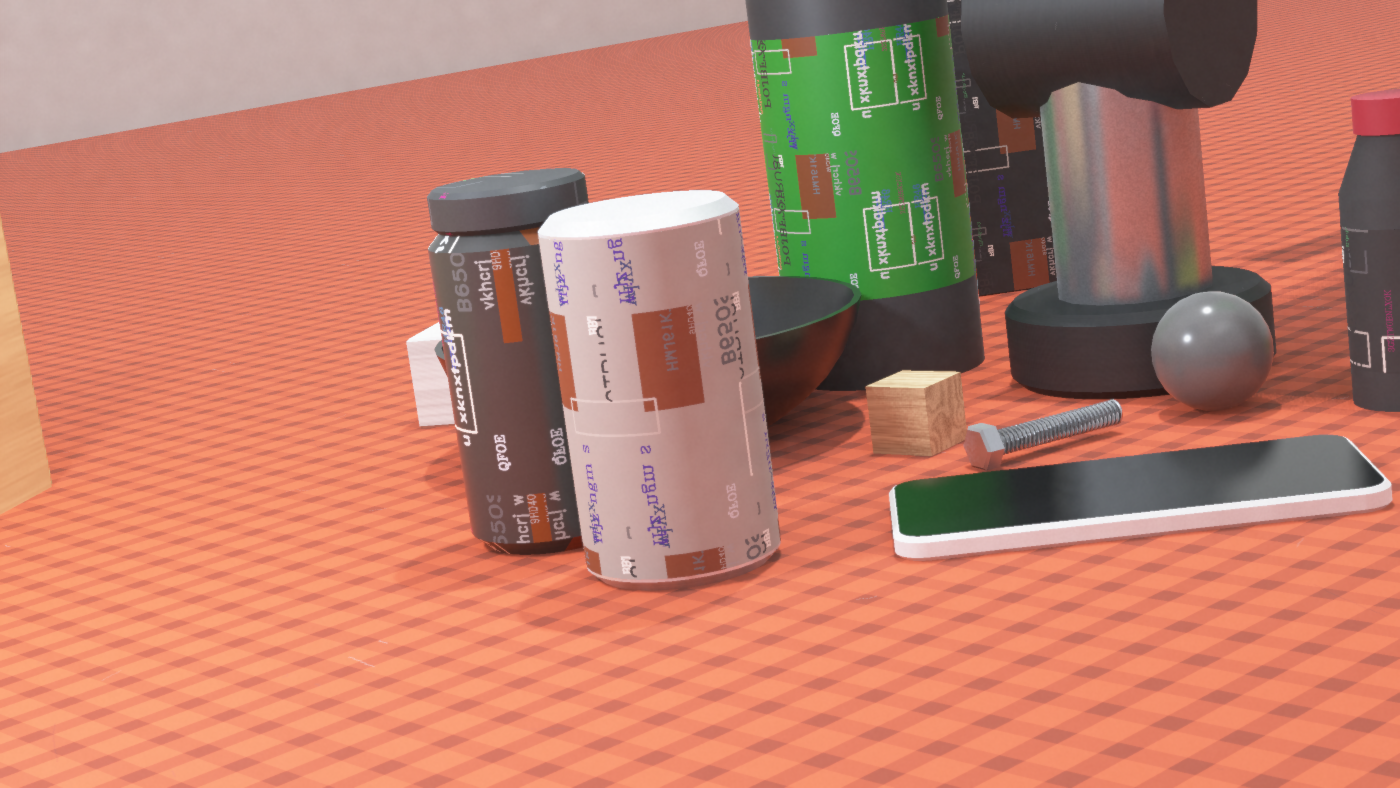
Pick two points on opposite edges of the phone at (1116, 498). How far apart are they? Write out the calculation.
Physical span ≈ 15.8 cm
Edge pixels: (892, 523), (1377, 469)
Span in pixels = √((1377 - 892)² + (523 - 469)²) = 488 px
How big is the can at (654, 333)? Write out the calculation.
Physical span ≈ 12.9 cm
Edge pixels: (635, 196), (690, 587)
Span in pixels = √((690 - 635)² + (587 - 196)²) = 395 px
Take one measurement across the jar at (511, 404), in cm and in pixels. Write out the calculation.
Physical span ≈ 13.3 cm
Edge pixels: (507, 173), (514, 553)
Span in pixels = √((514 - 507)² + (553 - 173)²) = 380 px
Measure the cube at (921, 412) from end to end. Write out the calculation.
Physical span ≈ 3.7 cm
Edge pixels: (869, 418), (964, 408)
Span in pixels = √((964 - 869)² + (418 - 408)²) = 96 px
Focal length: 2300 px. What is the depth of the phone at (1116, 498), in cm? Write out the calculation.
Distance = focal length × physical span / span in pixels = 2300 × 15.8 / 488 = 74.5 cm
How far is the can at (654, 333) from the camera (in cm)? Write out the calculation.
Distance = focal length × physical span / span in pixels = 2300 × 12.9 / 395 = 75.1 cm
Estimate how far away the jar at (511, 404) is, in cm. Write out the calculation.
Distance = focal length × physical span / span in pixels = 2300 × 13.3 / 380 = 80.5 cm
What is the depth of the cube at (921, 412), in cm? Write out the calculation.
Distance = focal length × physical span / span in pixels = 2300 × 3.7 / 96 = 88.6 cm
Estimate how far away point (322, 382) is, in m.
1.20
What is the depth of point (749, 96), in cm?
264.5
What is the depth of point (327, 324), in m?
1.39
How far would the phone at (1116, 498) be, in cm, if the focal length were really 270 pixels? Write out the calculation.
Distance = focal length × physical span / span in pixels = 270 × 15.8 / 488 = 8.7 cm
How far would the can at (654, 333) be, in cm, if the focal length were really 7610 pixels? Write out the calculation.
Distance = focal length × physical span / span in pixels = 7610 × 12.9 / 395 = 248.5 cm
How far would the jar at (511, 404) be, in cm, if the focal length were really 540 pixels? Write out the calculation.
Distance = focal length × physical span / span in pixels = 540 × 13.3 / 380 = 18.9 cm
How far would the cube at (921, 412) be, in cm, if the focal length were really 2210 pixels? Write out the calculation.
Distance = focal length × physical span / span in pixels = 2210 × 3.7 / 96 = 85.2 cm
